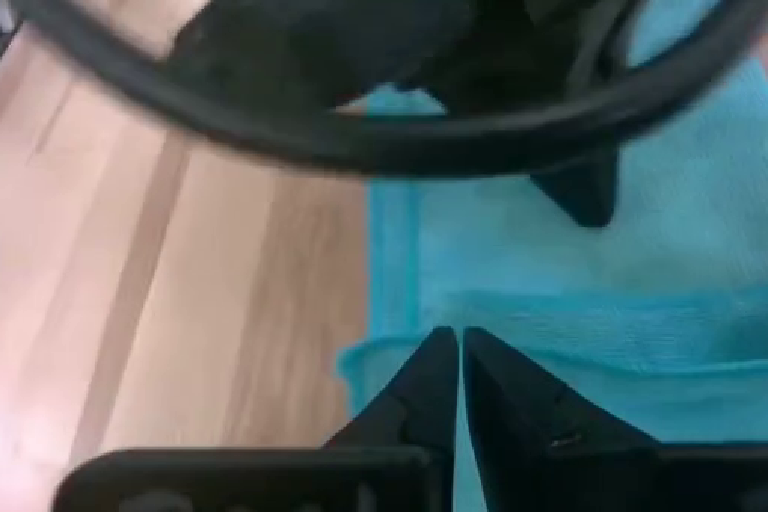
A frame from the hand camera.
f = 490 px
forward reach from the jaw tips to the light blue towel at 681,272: 2.0 inches
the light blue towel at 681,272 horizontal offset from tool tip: 3.0 inches to the right
